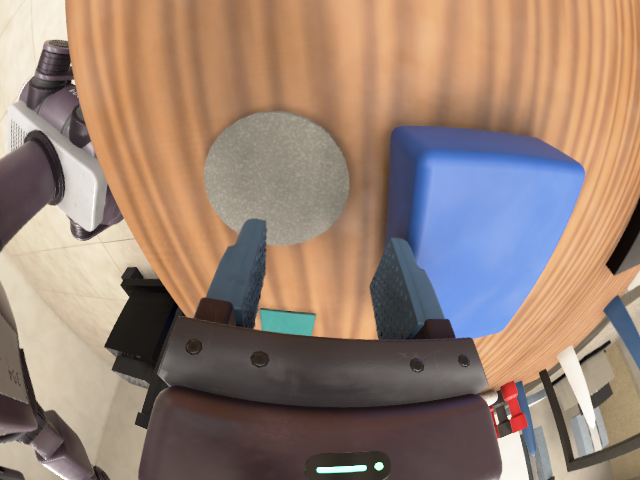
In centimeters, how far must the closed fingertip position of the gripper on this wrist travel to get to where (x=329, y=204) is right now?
5.1

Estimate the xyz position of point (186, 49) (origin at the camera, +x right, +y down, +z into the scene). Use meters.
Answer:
(-0.081, -0.116, 0.105)

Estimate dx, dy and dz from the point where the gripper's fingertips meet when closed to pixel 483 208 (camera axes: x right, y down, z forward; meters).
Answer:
(0.081, -0.025, -0.024)

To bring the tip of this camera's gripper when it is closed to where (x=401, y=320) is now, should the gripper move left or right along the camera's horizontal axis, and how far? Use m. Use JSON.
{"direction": "right", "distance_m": 0.032}

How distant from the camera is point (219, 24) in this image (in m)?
0.10

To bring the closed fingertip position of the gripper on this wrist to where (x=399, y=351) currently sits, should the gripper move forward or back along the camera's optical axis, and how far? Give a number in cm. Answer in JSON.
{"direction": "back", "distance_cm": 6.7}

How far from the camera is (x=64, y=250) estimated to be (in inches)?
49.80

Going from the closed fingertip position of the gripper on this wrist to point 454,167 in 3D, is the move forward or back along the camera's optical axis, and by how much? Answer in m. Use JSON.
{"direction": "back", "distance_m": 0.036}

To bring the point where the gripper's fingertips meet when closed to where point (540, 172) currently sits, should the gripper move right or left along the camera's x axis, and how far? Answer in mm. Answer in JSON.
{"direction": "right", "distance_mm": 114}

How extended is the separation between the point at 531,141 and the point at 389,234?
0.12 metres

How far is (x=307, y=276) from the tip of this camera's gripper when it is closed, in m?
0.10

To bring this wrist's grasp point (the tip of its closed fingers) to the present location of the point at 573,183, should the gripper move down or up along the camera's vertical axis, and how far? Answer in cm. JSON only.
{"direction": "up", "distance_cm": 4.3}

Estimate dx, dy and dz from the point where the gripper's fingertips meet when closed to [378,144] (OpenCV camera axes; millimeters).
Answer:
(35, -70, 17)

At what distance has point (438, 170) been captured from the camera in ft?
0.32

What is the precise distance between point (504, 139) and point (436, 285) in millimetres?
101

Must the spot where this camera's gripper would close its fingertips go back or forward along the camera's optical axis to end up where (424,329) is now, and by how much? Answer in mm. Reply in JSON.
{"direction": "back", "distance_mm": 50}

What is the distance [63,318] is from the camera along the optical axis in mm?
2096

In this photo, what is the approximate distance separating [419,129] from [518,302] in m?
0.17

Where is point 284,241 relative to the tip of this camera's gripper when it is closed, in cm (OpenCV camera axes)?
(-2.9, -0.8, 5.9)

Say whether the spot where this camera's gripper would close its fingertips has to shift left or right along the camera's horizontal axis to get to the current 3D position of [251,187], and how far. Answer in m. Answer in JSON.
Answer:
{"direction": "left", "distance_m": 0.048}
